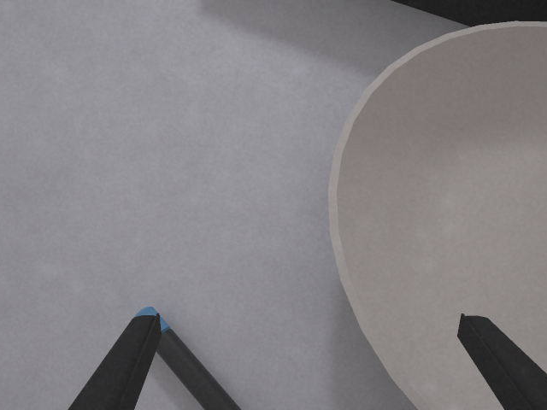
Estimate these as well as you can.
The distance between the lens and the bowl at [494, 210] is 7.1 in.
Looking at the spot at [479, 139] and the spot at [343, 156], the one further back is the spot at [479, 139].
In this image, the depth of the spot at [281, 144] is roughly 7.7 in.
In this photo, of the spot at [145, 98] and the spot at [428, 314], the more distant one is the spot at [145, 98].
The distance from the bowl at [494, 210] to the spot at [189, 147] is 5.3 in.
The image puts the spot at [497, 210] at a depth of 7.1 in.
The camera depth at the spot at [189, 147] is 7.7 in.
